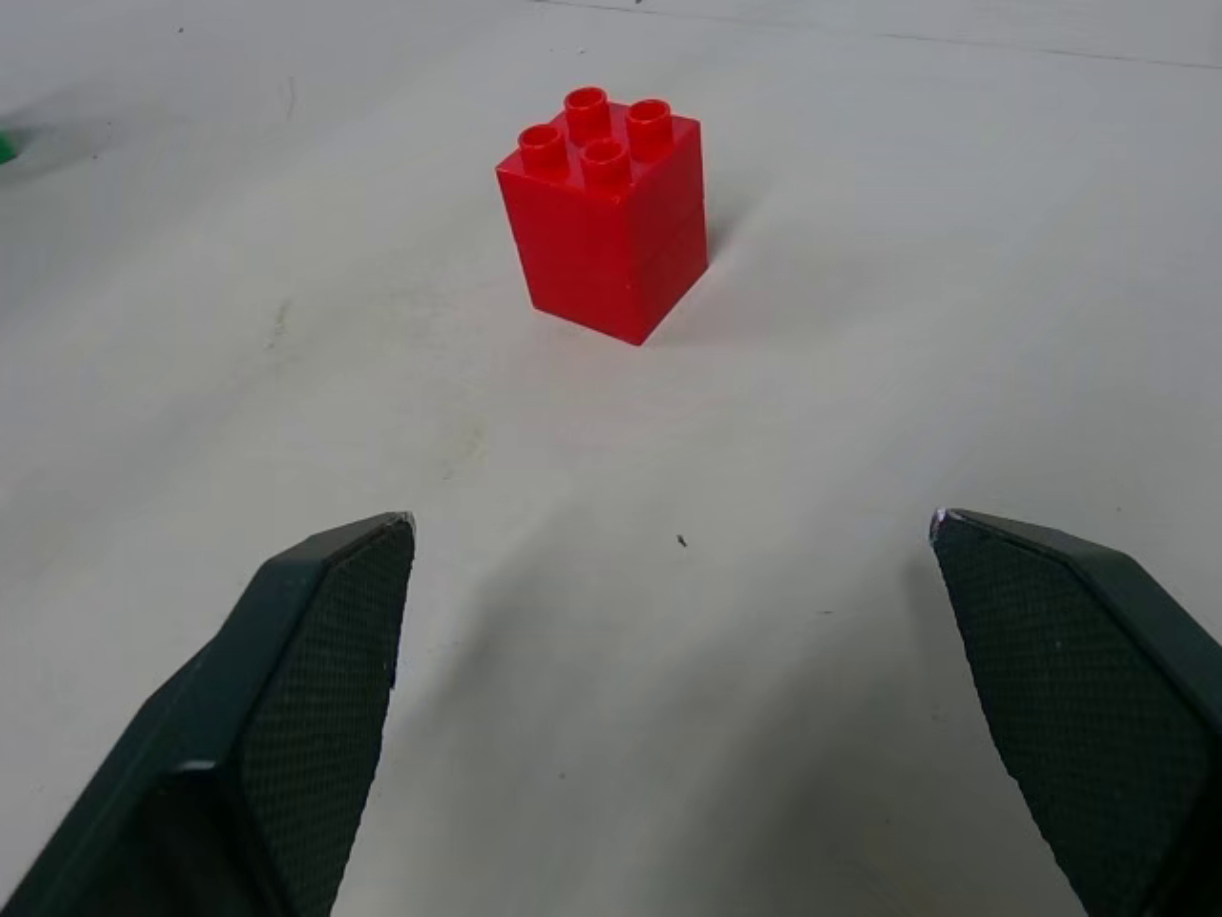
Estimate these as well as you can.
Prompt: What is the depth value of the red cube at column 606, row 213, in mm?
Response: 148

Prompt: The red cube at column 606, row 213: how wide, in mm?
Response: 44

